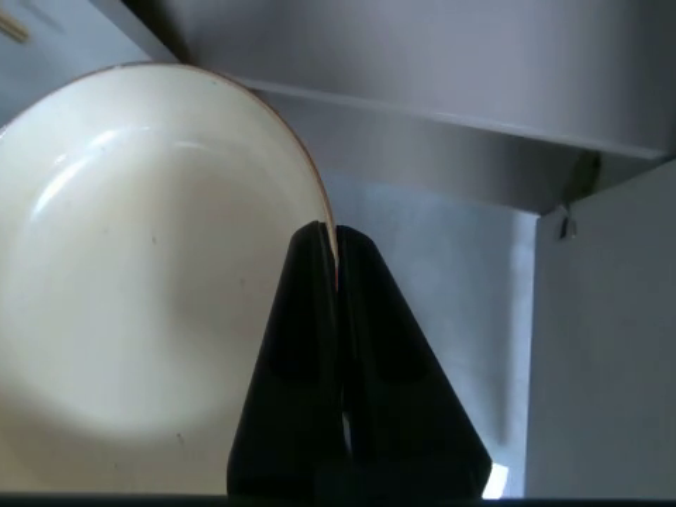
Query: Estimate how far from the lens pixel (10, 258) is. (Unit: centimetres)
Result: Maybe 17.3 cm.
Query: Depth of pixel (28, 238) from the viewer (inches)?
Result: It's 6.9 in away.
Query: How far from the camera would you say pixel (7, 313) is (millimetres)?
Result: Depth: 171 mm.
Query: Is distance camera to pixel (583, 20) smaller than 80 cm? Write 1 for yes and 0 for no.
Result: 1
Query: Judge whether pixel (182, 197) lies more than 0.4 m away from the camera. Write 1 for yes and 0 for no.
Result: 0
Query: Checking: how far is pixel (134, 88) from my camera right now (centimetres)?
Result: About 16.3 cm.
